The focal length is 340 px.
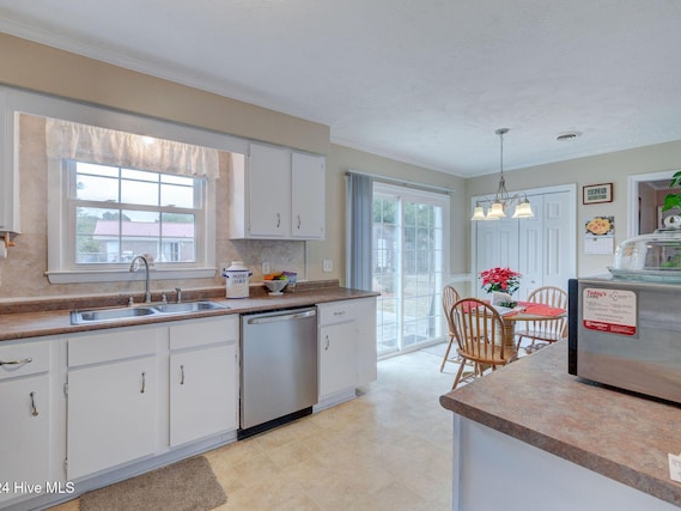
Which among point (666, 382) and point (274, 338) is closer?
point (666, 382)

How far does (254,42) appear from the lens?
2.03 m

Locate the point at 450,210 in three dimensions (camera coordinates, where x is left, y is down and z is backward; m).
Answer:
(-1.61, -0.67, -5.00)

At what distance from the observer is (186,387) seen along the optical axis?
2.18m

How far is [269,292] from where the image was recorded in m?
3.04

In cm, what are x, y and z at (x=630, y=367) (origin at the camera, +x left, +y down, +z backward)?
(-73, 28, -85)

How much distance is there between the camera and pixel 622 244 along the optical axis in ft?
3.64

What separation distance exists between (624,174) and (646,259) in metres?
3.56

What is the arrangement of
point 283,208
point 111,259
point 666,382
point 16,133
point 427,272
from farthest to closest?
1. point 427,272
2. point 283,208
3. point 111,259
4. point 16,133
5. point 666,382

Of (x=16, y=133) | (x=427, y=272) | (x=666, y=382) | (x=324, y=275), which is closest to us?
(x=666, y=382)

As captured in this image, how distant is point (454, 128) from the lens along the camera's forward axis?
131 inches

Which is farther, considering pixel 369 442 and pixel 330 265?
pixel 330 265

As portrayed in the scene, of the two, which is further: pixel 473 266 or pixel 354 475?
pixel 473 266

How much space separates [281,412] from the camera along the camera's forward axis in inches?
101

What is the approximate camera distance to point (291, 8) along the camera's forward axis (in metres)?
1.75

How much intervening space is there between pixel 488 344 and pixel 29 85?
3.62 m

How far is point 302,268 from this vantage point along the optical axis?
3.42m

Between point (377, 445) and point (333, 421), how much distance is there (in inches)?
17.8

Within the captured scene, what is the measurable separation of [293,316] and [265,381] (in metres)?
0.49

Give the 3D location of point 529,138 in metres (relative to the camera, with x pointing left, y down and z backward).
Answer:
(-1.97, -1.22, -3.54)

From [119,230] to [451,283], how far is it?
4.11 metres

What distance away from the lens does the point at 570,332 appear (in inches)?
38.0

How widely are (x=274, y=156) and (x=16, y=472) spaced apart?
2.47m
